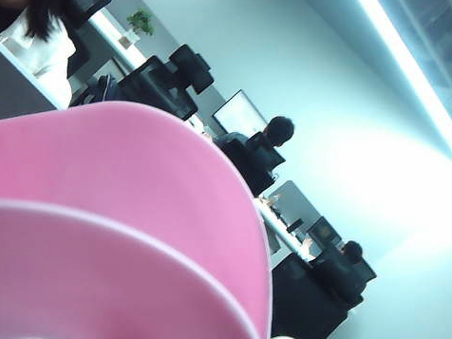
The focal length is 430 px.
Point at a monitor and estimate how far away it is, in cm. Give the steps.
Pixel: (237, 114)
Edges: (225, 130), (255, 106)
Size in pixels = √((255 − 225)² + (130 − 106)²) = 38 px
Real size ≈ 32.0 cm
Distance = focal length × real size / size in pixels = 430 × 32.0 / 38 = 362.1 cm
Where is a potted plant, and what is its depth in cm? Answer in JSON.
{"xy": [141, 23], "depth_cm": 318.5}
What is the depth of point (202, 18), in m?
3.858
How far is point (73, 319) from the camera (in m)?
0.087
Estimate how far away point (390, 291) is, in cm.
370.4
